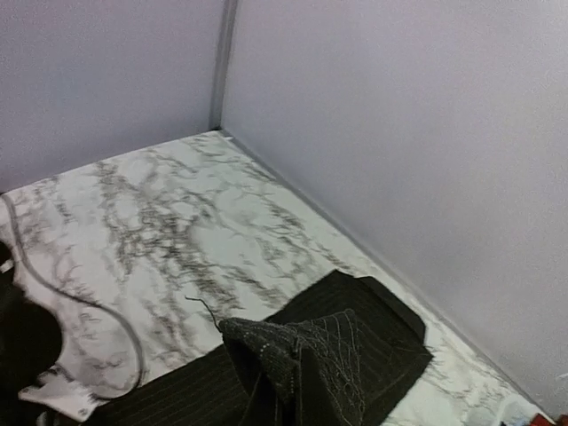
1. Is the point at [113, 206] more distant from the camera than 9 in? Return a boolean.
True
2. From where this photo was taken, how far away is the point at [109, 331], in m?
0.376 m
